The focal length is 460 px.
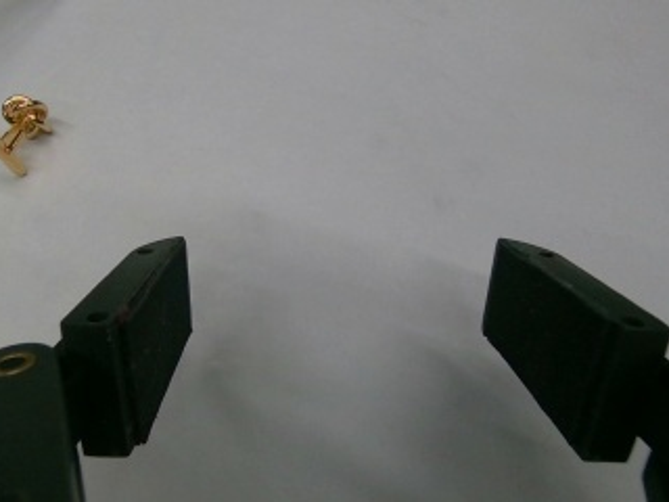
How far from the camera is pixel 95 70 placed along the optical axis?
0.167m

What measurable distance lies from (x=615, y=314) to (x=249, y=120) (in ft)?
0.413

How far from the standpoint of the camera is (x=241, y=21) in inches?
7.55

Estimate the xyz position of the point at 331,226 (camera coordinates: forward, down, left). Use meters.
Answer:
(0.136, -0.007, 0.001)

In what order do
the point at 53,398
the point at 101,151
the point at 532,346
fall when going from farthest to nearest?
1. the point at 101,151
2. the point at 532,346
3. the point at 53,398

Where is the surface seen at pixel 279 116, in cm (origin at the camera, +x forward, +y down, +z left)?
(16.1, -4.8, 2.0)

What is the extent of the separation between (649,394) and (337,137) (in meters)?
0.115

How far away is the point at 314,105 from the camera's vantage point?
0.166 m

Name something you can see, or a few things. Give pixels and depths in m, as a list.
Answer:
- gold cufflink (17, 126): 0.138 m

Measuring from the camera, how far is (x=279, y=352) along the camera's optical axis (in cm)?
11.3

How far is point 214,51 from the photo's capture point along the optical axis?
0.179 meters

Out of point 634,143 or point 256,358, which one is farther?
point 634,143

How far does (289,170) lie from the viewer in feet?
0.482

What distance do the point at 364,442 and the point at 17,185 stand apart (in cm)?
12.7

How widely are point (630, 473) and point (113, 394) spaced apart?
107 mm

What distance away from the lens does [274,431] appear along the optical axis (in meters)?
0.103

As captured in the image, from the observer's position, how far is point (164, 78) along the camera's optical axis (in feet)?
0.548

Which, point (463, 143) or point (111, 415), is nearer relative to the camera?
point (111, 415)
